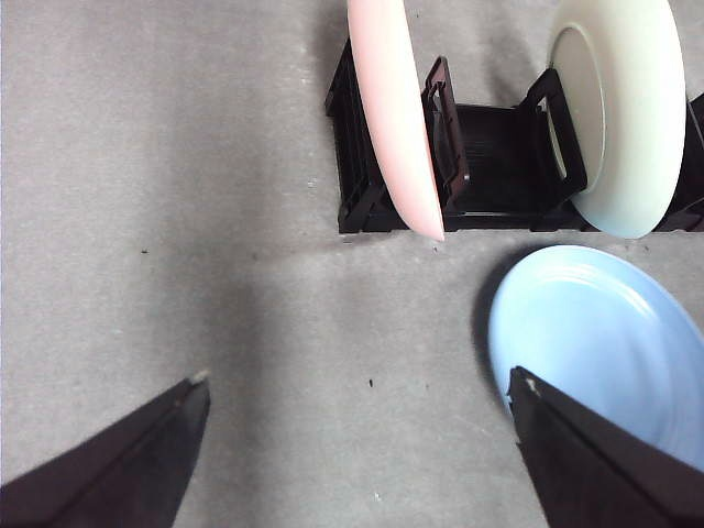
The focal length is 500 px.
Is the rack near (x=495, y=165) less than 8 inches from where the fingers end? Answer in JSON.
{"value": false}
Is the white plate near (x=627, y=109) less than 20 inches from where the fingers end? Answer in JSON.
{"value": true}
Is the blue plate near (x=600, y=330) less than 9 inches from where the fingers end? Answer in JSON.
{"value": false}
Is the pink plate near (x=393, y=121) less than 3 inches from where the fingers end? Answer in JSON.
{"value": false}
